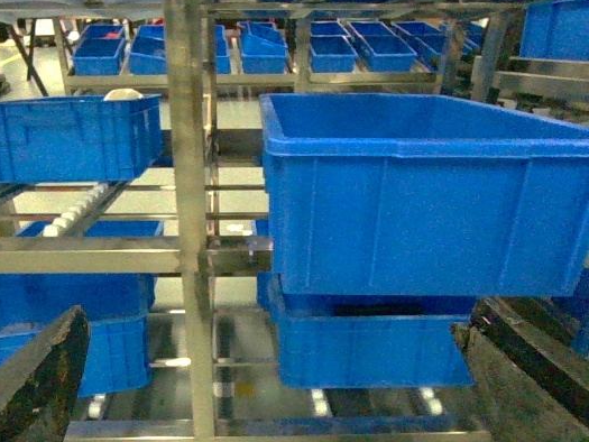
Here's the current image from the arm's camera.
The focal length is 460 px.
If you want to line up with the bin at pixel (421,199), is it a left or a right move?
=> Hmm, right.
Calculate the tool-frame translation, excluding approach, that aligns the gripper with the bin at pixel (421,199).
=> Shift 16.3 cm right and 13.3 cm down.
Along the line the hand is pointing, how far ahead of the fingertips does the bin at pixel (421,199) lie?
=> It's 30.9 cm.
